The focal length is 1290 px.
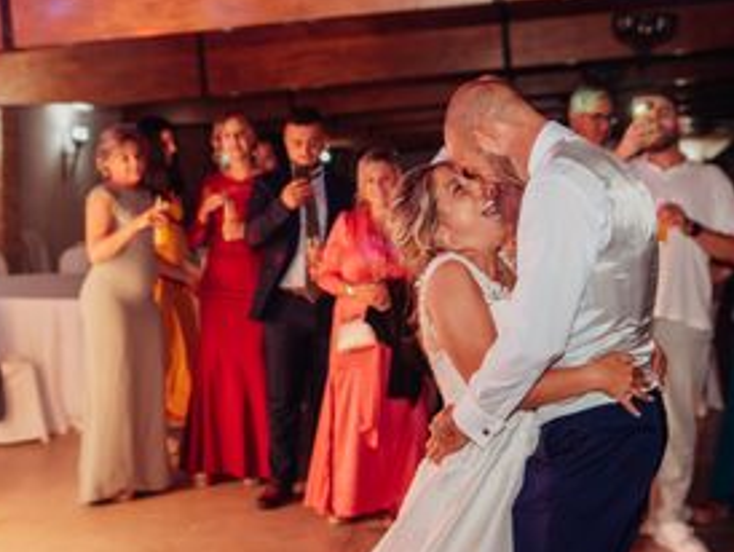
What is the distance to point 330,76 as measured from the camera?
36.0ft

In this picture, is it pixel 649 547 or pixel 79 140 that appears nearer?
pixel 649 547

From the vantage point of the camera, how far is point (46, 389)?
7.34 metres

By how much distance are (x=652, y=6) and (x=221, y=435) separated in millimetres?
5163

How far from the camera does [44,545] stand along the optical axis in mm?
4912

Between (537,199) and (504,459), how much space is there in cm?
49

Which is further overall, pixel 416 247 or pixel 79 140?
pixel 79 140

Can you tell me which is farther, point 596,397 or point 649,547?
point 649,547

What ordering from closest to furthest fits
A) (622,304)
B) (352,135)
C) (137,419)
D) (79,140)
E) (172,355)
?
(622,304)
(137,419)
(172,355)
(79,140)
(352,135)

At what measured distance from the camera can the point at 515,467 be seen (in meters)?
2.32

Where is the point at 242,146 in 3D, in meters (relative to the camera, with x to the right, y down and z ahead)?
(-0.56, -0.58, 5.80)

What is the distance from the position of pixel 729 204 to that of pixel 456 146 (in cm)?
258

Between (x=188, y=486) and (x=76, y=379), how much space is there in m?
1.65

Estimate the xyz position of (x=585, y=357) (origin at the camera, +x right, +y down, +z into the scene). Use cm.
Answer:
(37, 14, 225)

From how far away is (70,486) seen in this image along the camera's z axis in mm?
5993

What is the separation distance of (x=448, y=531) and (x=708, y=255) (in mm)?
2733

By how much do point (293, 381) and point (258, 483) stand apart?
0.65m

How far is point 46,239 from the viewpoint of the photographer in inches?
485

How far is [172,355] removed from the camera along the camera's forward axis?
6.77 m

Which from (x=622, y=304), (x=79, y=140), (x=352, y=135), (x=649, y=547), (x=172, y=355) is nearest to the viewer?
(x=622, y=304)

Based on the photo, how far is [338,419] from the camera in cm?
523

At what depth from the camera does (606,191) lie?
217 centimetres

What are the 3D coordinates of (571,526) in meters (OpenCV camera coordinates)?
(0.35, 0.43, 2.23)
